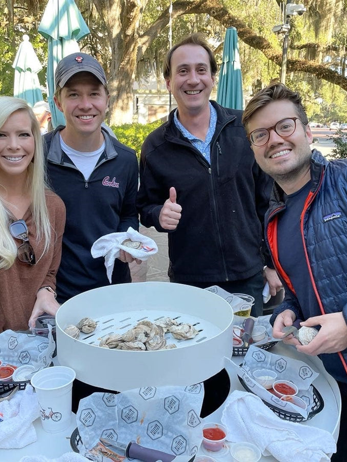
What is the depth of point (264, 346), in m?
1.824
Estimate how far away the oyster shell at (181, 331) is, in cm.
167.8
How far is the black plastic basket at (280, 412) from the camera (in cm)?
145.6
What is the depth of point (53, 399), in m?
1.396
